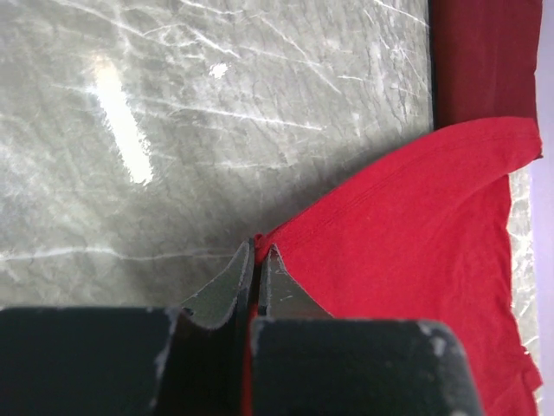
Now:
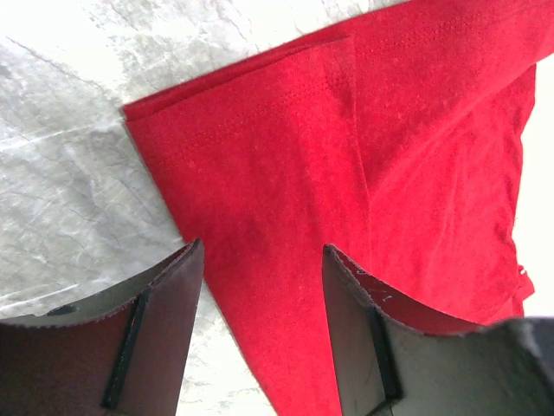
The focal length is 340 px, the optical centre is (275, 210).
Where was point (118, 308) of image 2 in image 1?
on the gripper
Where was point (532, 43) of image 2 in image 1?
[502, 157]
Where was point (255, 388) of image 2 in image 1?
hidden
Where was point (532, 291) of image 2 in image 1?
[540, 382]
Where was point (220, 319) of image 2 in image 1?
hidden
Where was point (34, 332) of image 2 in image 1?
on the gripper
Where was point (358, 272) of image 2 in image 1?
on the gripper
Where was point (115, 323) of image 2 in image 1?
on the gripper
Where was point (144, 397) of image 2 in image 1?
on the gripper
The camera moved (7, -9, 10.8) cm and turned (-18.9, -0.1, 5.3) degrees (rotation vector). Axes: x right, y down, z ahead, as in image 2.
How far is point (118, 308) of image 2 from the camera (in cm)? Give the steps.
Match in image 1: it moves with the camera, so can't triangulate
Estimated depth ≈ 7.5 cm
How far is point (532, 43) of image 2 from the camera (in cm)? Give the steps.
Match in image 1: (502, 157)
Lens distortion: small
Without the rotation = (502, 157) rotated by (18.9, 0.1, -5.3) degrees = (520, 6)
Shift in y = 6 - 43 = -37 px
Pixels from centre = 6 - 210 = -204 px
Depth = (focal length · move down - pixels from centre · move ahead) / shift = (340 · (-9) - (-204) · 10.8) / (-37) = (-3060 - (-2203.2)) / (-37) = -856.8 / (-37) = 23.2 cm
